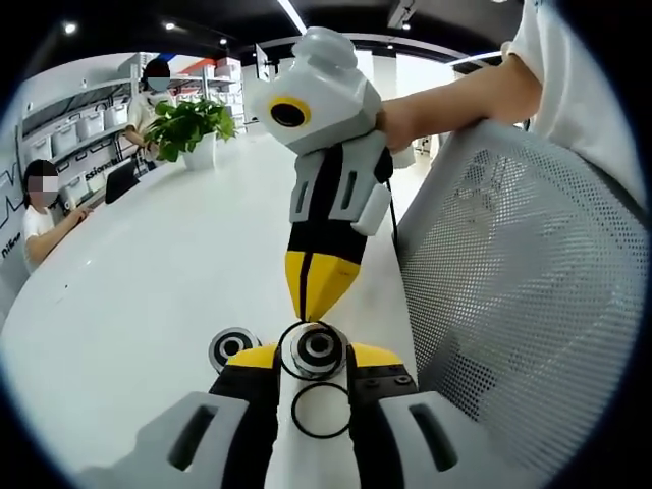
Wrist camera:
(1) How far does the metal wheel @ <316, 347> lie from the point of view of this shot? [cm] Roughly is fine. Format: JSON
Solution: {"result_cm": 14}
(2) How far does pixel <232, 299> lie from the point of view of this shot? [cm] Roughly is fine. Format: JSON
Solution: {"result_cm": 20}
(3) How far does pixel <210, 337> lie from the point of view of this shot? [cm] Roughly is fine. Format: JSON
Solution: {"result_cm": 16}
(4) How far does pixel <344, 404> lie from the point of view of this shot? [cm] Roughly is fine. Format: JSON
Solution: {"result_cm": 12}
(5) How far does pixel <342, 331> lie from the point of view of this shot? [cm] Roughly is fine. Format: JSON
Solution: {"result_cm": 17}
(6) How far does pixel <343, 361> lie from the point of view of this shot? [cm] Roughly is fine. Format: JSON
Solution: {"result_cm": 14}
